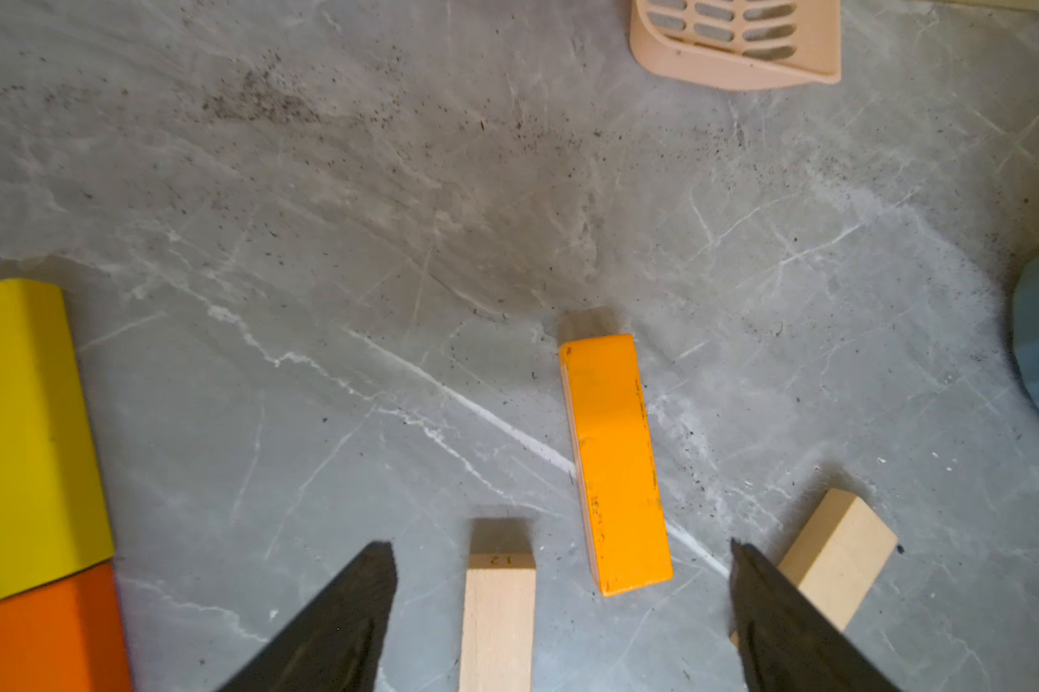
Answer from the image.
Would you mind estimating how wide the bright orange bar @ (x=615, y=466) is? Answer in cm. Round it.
roughly 3 cm

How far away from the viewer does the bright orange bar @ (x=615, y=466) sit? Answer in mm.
roughly 160 mm

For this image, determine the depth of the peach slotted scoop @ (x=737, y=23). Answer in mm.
roughly 197 mm

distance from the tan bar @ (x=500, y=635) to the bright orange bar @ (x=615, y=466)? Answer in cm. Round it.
roughly 7 cm

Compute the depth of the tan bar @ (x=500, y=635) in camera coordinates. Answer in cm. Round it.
roughly 15 cm

